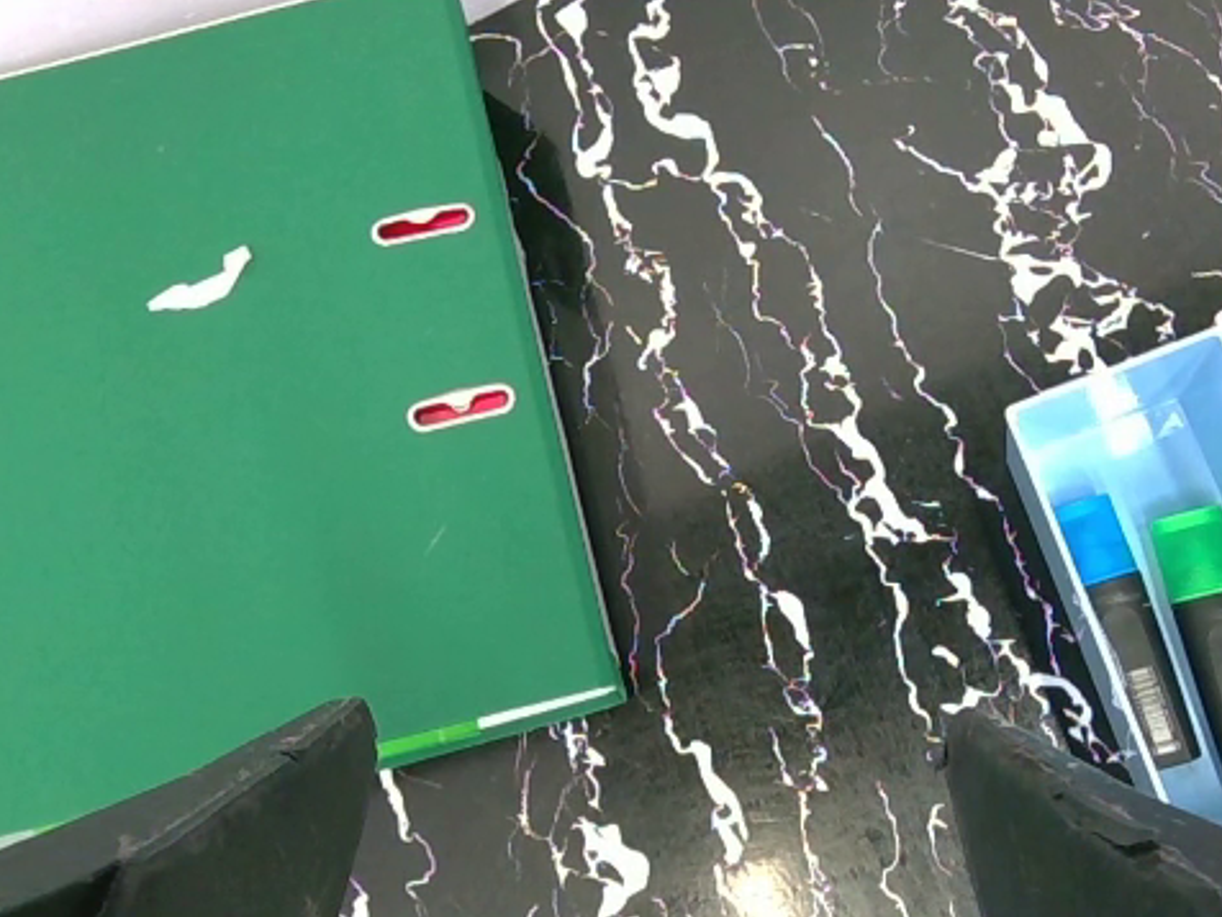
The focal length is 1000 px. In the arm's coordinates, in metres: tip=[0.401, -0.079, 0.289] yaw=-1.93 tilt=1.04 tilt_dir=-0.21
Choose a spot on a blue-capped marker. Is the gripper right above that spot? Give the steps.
Blue-capped marker: pixel (1089, 525)
Spot straight below the gripper: (822, 741)
Error right in the picture ≈ 0.106 m
Error up in the picture ≈ 0.082 m
Picture right, in the arm's axes = (cos(yaw), sin(yaw)) = (cos(-1.93), sin(-1.93)) = (-0.352, -0.936)
Picture up, in the arm's axes = (-sin(yaw), cos(yaw)) = (0.936, -0.352)
Move = error right × picture right + error up × picture up = 0.106 × (-0.352, -0.936) + 0.082 × (0.936, -0.352) = (0.039, -0.128) m
Target = tip + move = (0.401, -0.079) + (0.039, -0.128) = (0.440, -0.207) m
Length of the move = √(0.039² + (-0.128)²) = 0.134 m
Lined up (within 0.02 m)? 0.134 ≥ 0.02, so no
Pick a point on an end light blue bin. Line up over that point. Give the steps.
End light blue bin: pixel (1169, 435)
Spot straight below the gripper: (822, 741)
Error right in the picture ≈ 0.139 m
Error up in the picture ≈ 0.120 m
Picture right, in the arm's axes = (cos(yaw), sin(yaw)) = (cos(-1.93), sin(-1.93)) = (-0.352, -0.936)
Picture up, in the arm's axes = (-sin(yaw), cos(yaw)) = (0.936, -0.352)
Move = error right × picture right + error up × picture up = 0.139 × (-0.352, -0.936) + 0.120 × (0.936, -0.352) = (0.063, -0.172) m
Target = tip + move = (0.401, -0.079) + (0.063, -0.172) = (0.464, -0.251) m
Length of the move = √(0.063² + (-0.172)²) = 0.183 m
Lined up already (within 0.02 m)? 0.183 ≥ 0.02, so no
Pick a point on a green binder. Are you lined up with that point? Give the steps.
Green binder: pixel (160, 530)
Spot straight below the gripper: (822, 741)
Error right in the picture ≈ -0.237 m
Error up in the picture ≈ 0.074 m
Picture right, in the arm's axes = (cos(yaw), sin(yaw)) = (cos(-1.93), sin(-1.93)) = (-0.352, -0.936)
Picture up, in the arm's axes = (-sin(yaw), cos(yaw)) = (0.936, -0.352)
Move = error right × picture right + error up × picture up = -0.237 × (-0.352, -0.936) + 0.074 × (0.936, -0.352) = (0.153, 0.196) m
Target = tip + move = (0.401, -0.079) + (0.153, 0.196) = (0.554, 0.117) m
Length of the move = √(0.153² + 0.196²) = 0.249 m
Lined up (within 0.02 m)? 0.249 ≥ 0.02, so no
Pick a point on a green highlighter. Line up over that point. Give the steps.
Green highlighter: pixel (1202, 576)
Spot straight below the gripper: (822, 741)
Error right in the picture ≈ 0.144 m
Error up in the picture ≈ 0.061 m
Picture right, in the arm's axes = (cos(yaw), sin(yaw)) = (cos(-1.93), sin(-1.93)) = (-0.352, -0.936)
Picture up, in the arm's axes = (-sin(yaw), cos(yaw)) = (0.936, -0.352)
Move = error right × picture right + error up × picture up = 0.144 × (-0.352, -0.936) + 0.061 × (0.936, -0.352) = (0.006, -0.156) m
Target = tip + move = (0.401, -0.079) + (0.006, -0.156) = (0.407, -0.235) m
Length of the move = √(0.006² + (-0.156)²) = 0.156 m
Lined up already (within 0.02 m)? 0.156 ≥ 0.02, so no
